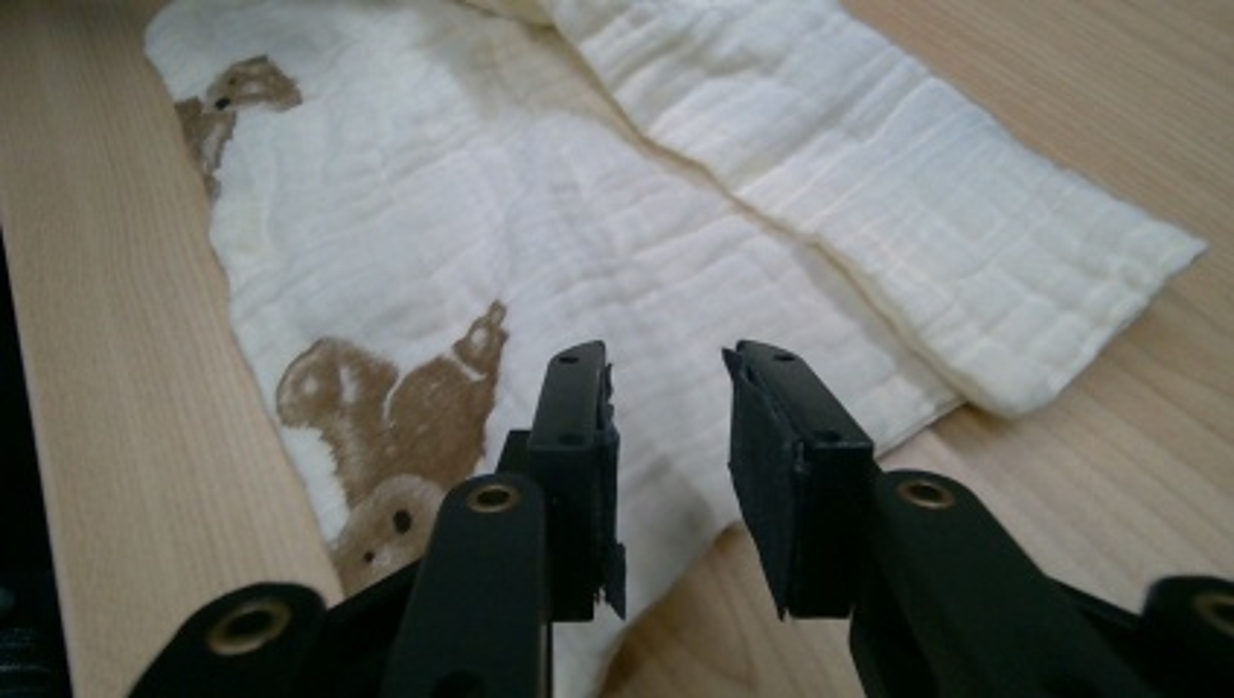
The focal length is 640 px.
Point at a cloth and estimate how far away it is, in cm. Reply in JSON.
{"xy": [525, 178], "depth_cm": 18.8}
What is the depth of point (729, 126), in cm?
19.4
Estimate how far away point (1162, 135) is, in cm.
18.2
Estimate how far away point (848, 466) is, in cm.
6.9
